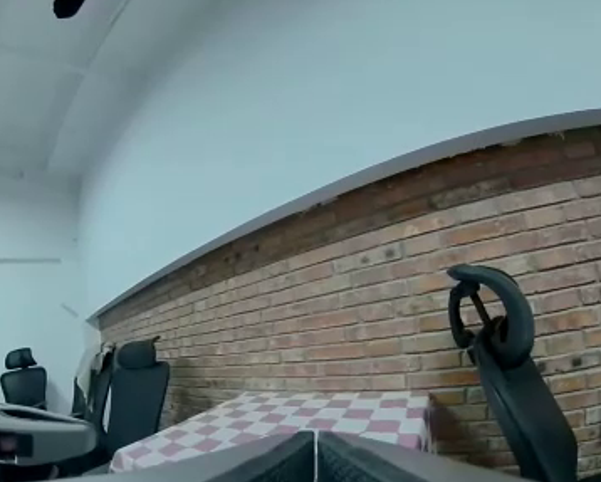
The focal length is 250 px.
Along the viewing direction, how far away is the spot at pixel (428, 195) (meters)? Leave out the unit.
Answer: 0.735
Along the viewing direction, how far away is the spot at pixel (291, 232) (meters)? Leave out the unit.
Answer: 0.993
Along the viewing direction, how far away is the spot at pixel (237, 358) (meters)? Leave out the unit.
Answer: 1.065
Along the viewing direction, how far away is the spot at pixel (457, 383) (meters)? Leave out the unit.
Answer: 0.585
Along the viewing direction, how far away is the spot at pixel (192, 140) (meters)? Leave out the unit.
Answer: 1.238
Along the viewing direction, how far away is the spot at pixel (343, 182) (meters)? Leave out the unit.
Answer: 0.774
